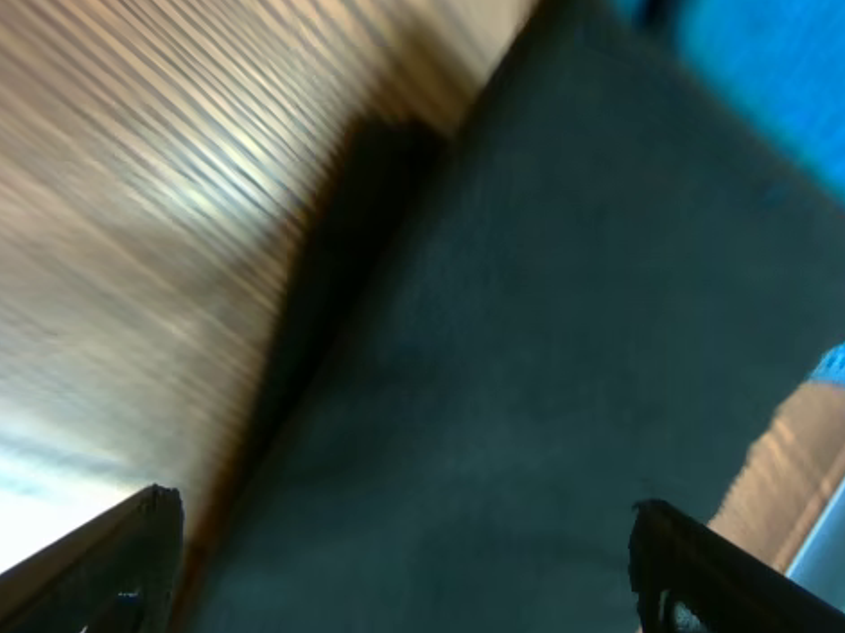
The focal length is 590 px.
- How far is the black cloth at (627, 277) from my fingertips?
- Around 7.9 centimetres, I'd say.
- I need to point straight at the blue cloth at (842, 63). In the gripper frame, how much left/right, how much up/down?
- Shift 13.7 centimetres to the right and 6.3 centimetres up.
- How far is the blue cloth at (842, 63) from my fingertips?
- Around 19.6 centimetres, I'd say.
